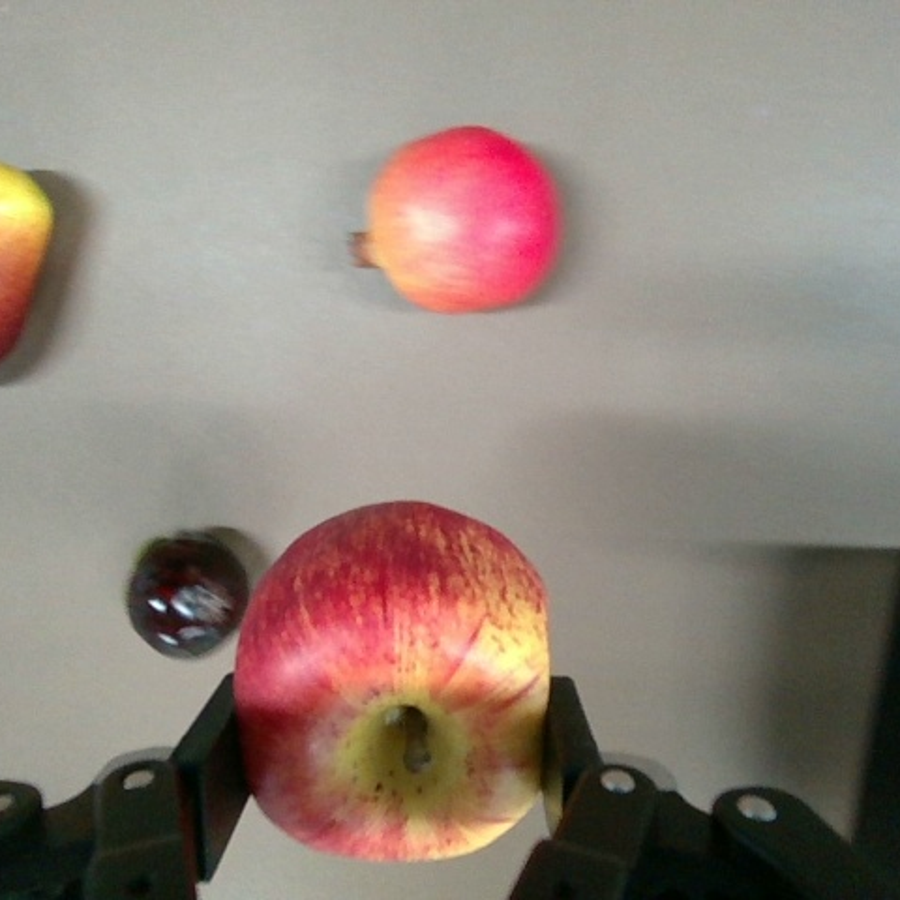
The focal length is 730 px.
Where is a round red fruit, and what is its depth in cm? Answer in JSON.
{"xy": [460, 220], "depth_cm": 27.4}
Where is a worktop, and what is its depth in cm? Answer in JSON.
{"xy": [775, 280], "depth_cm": 33.0}
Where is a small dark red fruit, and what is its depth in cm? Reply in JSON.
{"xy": [184, 593], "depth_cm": 35.3}
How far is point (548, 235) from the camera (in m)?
0.29
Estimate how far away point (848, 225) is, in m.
0.32
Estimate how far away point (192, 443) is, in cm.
38.4
